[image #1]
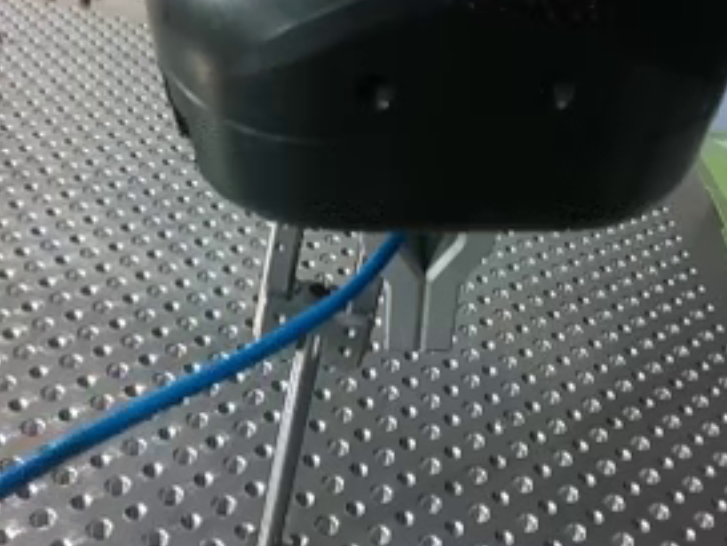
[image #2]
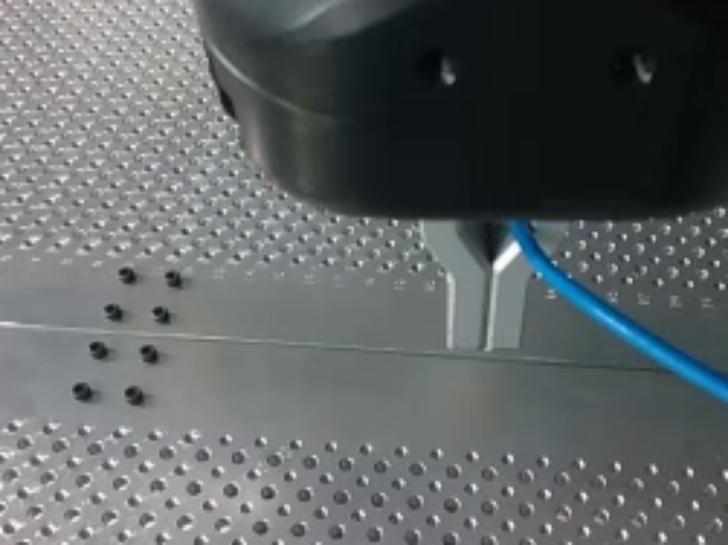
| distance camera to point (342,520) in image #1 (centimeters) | 30.9 |
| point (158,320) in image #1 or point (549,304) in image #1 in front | point (158,320) in image #1 |
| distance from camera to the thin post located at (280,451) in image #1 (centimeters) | 25.4 |
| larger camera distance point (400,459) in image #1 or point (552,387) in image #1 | point (552,387) in image #1 |
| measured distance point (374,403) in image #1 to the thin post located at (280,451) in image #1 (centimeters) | 11.6 |
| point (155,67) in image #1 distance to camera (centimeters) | 61.8 |
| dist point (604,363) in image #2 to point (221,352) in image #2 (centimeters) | 23.4 |
